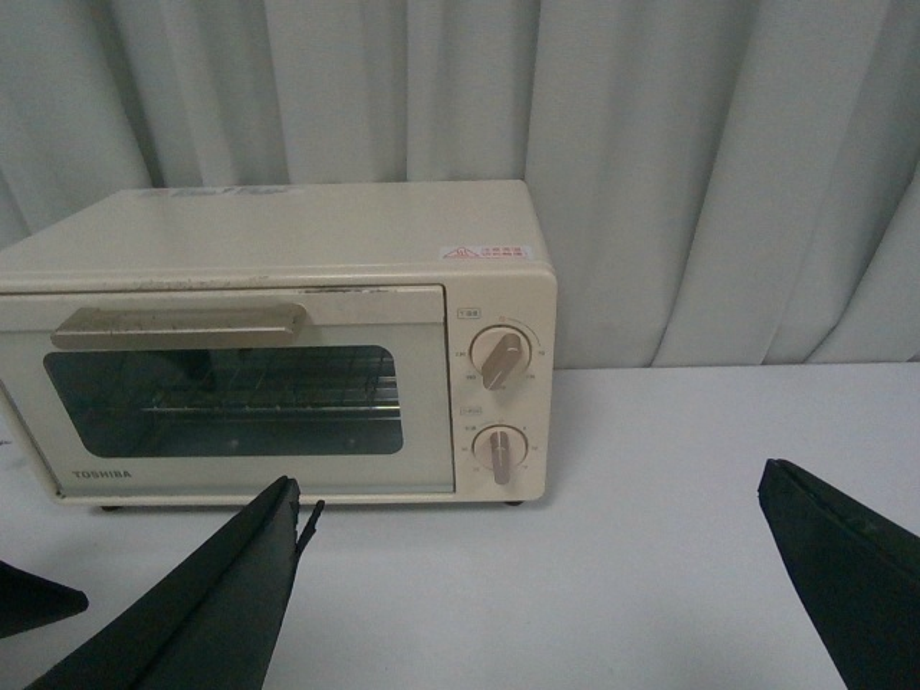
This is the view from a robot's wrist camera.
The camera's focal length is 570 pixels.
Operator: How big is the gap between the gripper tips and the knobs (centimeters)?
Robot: 23.7 cm.
